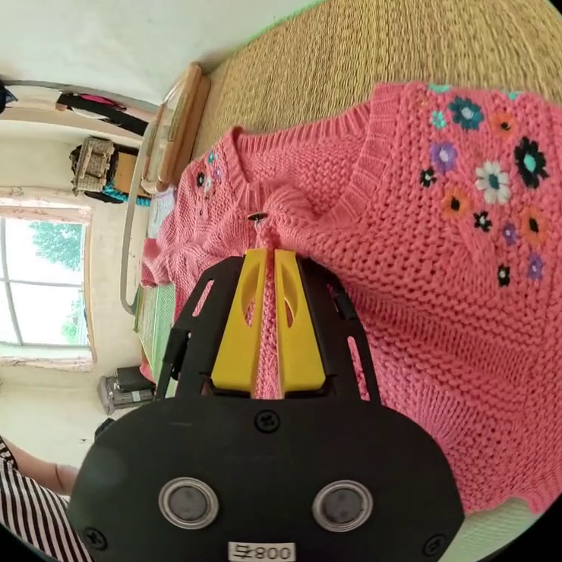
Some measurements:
Question: Now determine: the surface at (x=85, y=257) or the surface at (x=434, y=180), which is farther from the camera? Format: JSON
Answer: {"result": "surface at (x=85, y=257)"}

Question: From where this photo was taken, how far away is the surface at (x=259, y=131) (millimetres)? Format: JSON
Answer: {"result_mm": 222}

Question: How far off is the surface at (x=114, y=348) from whoever took this picture (millimetres)? Format: JSON
Answer: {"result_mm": 2522}

